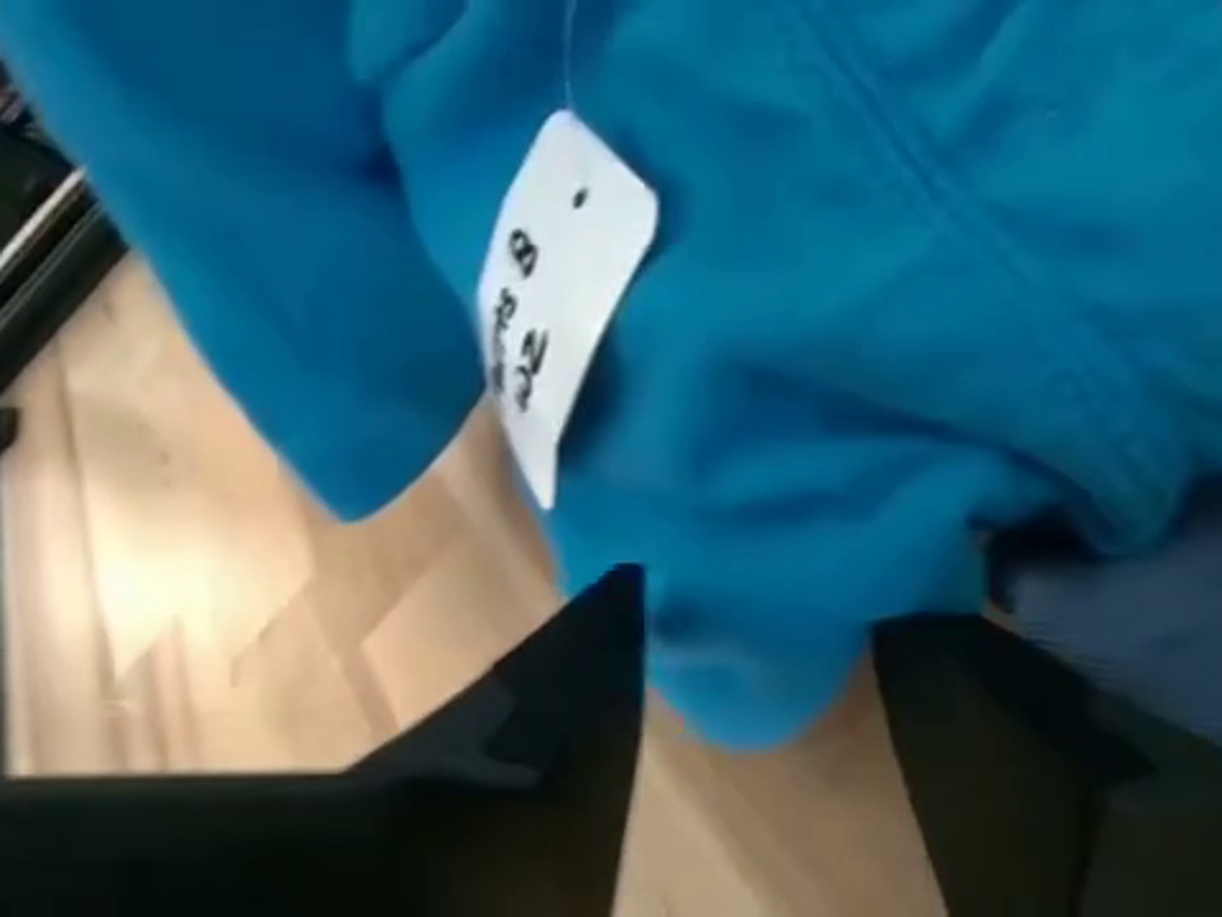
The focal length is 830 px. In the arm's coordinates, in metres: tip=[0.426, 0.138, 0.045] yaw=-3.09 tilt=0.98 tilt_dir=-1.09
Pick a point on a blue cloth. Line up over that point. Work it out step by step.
Blue cloth: pixel (1060, 250)
Where the gripper would land: (769, 602)
Offset right in the picture ≈ 0.045 m
Offset up in the picture ≈ 0.017 m
Picture right, in the arm's axes = (cos(yaw), sin(yaw)) = (cos(-3.09), sin(-3.09)) = (-0.999, -0.052)
Picture up, in the arm's axes = (-sin(yaw), cos(yaw)) = (0.052, -0.999)
Move = offset right × picture right + offset up × picture up = 0.045 × (-0.999, -0.052) + 0.017 × (0.052, -0.999) = (-0.044, -0.019) m
New position = tip + move = (0.426, 0.138) + (-0.044, -0.019) = (0.382, 0.119) m
Length of the move = √((-0.044)² + (-0.019)²) = 0.048 m
Already lined up (within 0.02 m)? 0.048 ≥ 0.02, so no
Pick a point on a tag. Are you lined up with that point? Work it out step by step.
Tag: pixel (574, 230)
Where the gripper would land: (769, 602)
Offset right in the picture ≈ -0.006 m
Offset up in the picture ≈ 0.038 m
Picture right, in the arm's axes = (cos(yaw), sin(yaw)) = (cos(-3.09), sin(-3.09)) = (-0.999, -0.052)
Picture up, in the arm's axes = (-sin(yaw), cos(yaw)) = (0.052, -0.999)
Move = offset right × picture right + offset up × picture up = -0.006 × (-0.999, -0.052) + 0.038 × (0.052, -0.999) = (0.008, -0.038) m
New position = tip + move = (0.426, 0.138) + (0.008, -0.038) = (0.434, 0.100) m
Length of the move = √(0.008² + (-0.038)²) = 0.039 m
Lined up (within 0.02 m)? 0.039 ≥ 0.02, so no
